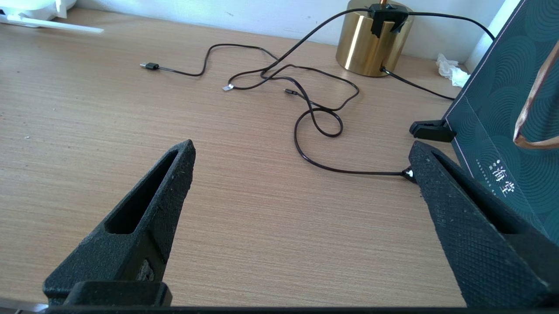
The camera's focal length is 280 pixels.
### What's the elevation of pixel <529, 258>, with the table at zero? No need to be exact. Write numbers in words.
nine inches

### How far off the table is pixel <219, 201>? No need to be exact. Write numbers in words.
zero inches

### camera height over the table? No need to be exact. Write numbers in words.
eleven inches

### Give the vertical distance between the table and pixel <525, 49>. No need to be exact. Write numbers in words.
six inches

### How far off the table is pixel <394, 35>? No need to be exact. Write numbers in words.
three inches

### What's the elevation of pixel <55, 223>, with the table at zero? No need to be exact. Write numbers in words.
zero inches

